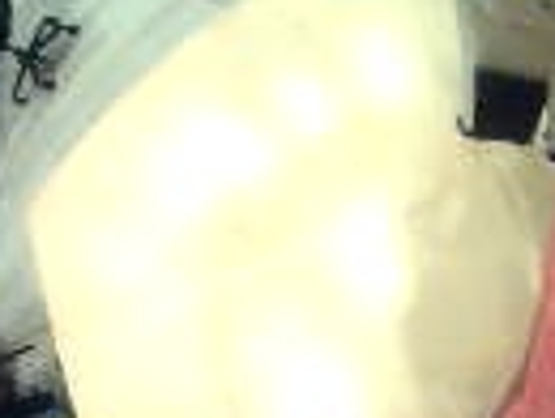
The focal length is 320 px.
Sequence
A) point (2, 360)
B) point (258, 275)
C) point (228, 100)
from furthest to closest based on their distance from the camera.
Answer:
1. point (2, 360)
2. point (228, 100)
3. point (258, 275)

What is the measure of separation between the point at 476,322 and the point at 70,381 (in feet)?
1.175

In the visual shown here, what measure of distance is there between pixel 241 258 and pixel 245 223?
0.072 ft

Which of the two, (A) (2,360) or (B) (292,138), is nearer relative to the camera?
(B) (292,138)

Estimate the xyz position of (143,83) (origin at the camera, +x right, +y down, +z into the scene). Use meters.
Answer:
(-0.108, -0.119, 0.279)

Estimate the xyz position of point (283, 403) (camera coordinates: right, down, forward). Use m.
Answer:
(0.009, 0.116, 0.173)

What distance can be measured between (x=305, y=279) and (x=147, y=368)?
5.82 inches

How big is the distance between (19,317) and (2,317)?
12.92 inches

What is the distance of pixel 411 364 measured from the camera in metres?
0.155

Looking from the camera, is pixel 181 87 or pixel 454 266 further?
pixel 181 87

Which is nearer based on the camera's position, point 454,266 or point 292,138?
point 454,266

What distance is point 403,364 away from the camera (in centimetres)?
15.7

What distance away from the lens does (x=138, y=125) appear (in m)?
0.270

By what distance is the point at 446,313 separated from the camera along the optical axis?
157 millimetres

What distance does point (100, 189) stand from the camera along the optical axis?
27.7 cm

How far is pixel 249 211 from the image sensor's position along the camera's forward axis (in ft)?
0.694

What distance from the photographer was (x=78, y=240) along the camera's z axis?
0.279 metres

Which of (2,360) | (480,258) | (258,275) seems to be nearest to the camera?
(480,258)

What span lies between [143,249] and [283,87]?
155mm

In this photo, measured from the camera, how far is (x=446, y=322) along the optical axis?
155 millimetres

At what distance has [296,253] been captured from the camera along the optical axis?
7.63 inches

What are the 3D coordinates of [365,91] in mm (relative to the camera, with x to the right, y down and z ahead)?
(52, -72, 201)

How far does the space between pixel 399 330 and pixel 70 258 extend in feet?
0.974
